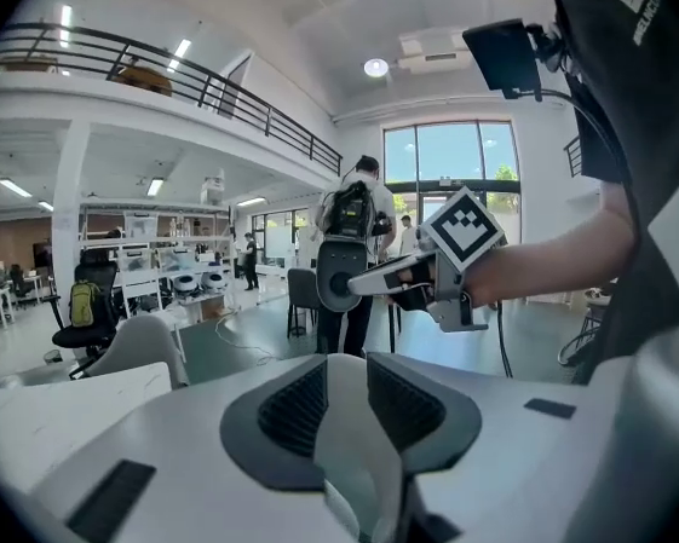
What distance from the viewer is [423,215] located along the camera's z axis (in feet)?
13.466

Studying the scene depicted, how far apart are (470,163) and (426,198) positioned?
1.384 metres

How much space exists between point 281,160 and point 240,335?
2.871m

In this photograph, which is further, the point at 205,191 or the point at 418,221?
the point at 418,221

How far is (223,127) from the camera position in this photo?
5.965 feet

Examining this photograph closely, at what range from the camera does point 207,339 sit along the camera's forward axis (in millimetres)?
1788

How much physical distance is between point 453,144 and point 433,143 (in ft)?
1.575

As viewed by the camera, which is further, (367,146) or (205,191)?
(367,146)

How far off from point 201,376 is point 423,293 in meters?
1.810

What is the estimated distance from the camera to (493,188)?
3.167m

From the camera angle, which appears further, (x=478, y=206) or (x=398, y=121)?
(x=398, y=121)

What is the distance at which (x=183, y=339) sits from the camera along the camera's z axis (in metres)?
1.692

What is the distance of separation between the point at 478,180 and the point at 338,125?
3997 millimetres

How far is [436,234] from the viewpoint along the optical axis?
6.06 inches

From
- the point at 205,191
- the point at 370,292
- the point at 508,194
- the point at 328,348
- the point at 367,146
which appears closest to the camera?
the point at 370,292

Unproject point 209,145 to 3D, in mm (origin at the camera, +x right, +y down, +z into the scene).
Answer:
(-1737, -1648, 1824)

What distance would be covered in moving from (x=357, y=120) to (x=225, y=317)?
5.447 metres

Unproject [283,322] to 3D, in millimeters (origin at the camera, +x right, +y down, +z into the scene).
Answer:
(-762, 701, 2417)

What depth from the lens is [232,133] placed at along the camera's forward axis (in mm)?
1970

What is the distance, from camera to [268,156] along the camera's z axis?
8.571ft

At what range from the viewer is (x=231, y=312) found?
2.603 metres

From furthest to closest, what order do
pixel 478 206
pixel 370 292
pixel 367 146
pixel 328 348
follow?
pixel 367 146 > pixel 328 348 > pixel 370 292 > pixel 478 206

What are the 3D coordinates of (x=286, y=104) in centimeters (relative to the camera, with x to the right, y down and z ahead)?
(-114.0, -346.4, 288.6)
